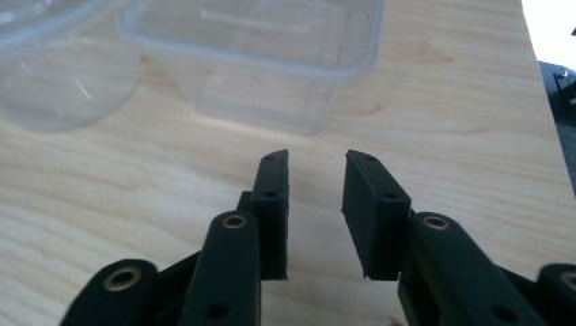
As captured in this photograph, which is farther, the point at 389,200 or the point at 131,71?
the point at 131,71

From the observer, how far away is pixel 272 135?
17.6 cm

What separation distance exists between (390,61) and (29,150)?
23.6 centimetres

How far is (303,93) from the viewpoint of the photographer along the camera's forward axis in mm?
195

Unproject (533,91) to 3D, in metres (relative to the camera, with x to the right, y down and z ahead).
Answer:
(0.168, -0.048, 0.200)

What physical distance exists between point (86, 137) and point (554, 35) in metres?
1.702

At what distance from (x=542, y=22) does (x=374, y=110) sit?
1.619m

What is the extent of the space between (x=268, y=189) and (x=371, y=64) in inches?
6.50

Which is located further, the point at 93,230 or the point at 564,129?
the point at 564,129

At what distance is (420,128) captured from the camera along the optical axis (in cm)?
18.1

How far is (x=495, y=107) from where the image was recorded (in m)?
0.191

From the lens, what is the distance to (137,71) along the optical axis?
202 millimetres

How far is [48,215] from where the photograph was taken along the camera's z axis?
14.6 centimetres

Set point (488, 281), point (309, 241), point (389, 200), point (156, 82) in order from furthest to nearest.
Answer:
point (156, 82) > point (309, 241) > point (389, 200) > point (488, 281)

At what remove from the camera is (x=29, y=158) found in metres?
0.164

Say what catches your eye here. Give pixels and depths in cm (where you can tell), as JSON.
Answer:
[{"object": "rectangular container", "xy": [258, 61]}, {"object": "round tub", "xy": [59, 75], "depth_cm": 19.9}]

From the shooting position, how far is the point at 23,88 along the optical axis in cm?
19.1

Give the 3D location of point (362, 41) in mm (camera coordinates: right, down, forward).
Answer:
(57, -93, 225)
